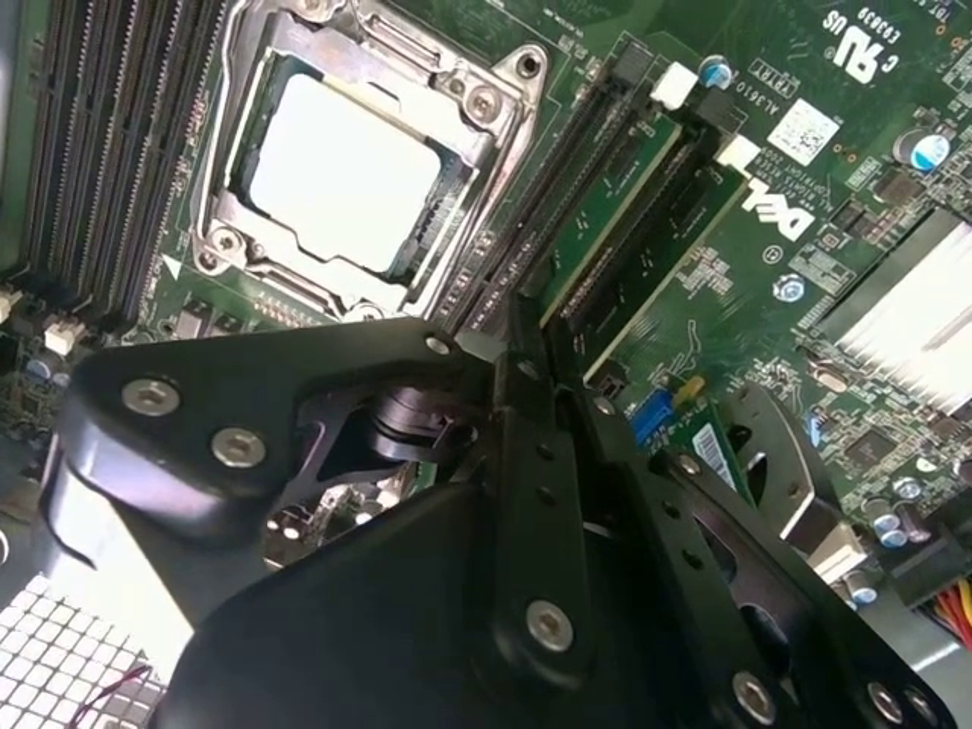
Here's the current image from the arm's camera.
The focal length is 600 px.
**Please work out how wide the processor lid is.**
~4.4 cm

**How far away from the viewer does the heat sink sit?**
~15.4 cm

